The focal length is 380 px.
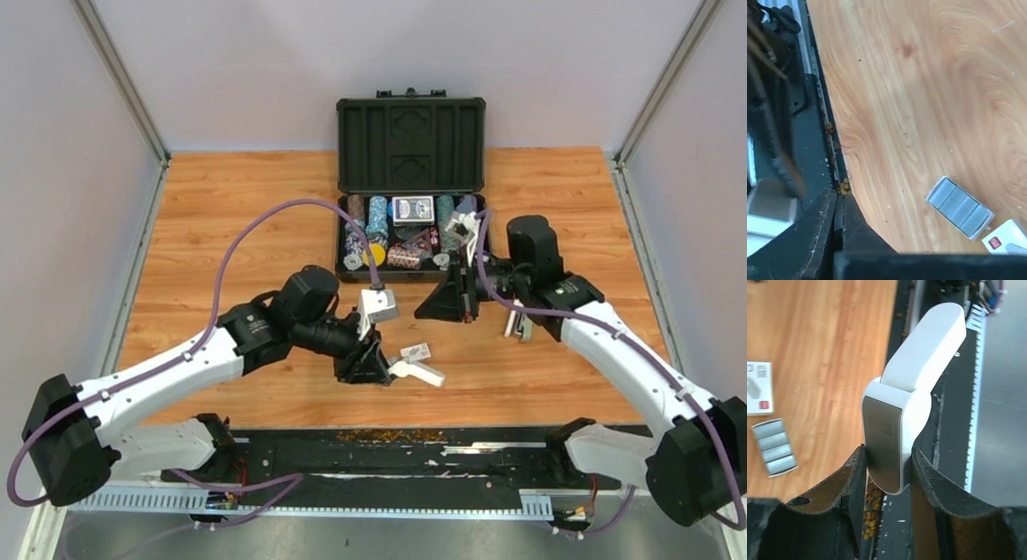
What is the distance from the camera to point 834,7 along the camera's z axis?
537mm

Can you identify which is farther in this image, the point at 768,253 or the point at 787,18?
the point at 787,18

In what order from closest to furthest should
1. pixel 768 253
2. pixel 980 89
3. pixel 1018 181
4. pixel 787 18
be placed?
pixel 768 253 → pixel 1018 181 → pixel 980 89 → pixel 787 18

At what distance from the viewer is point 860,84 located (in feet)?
1.517

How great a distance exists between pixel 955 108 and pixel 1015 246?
0.145 metres

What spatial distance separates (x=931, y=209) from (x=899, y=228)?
1.50 inches

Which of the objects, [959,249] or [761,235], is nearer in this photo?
[761,235]

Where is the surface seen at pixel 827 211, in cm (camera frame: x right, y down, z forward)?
(-1.9, 2.2, 11.7)

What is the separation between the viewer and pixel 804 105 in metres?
0.493

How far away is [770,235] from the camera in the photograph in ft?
0.633

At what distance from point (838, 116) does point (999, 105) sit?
7.49 inches

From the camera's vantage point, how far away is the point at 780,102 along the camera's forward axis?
0.234m

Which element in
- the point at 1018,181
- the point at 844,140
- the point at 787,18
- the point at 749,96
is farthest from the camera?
the point at 787,18

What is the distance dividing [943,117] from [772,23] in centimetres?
33.6

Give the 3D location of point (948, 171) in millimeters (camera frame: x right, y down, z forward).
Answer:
(57, 30, 366)

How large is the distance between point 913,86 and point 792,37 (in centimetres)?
23.1

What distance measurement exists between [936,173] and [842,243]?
28.6 centimetres

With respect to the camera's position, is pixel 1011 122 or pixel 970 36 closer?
pixel 1011 122

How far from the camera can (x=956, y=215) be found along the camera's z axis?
0.333 meters

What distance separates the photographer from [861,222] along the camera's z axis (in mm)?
107

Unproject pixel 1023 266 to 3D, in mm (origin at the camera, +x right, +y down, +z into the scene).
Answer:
(12, 11, 35)

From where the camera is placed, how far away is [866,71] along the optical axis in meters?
0.464

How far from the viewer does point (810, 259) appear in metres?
0.079
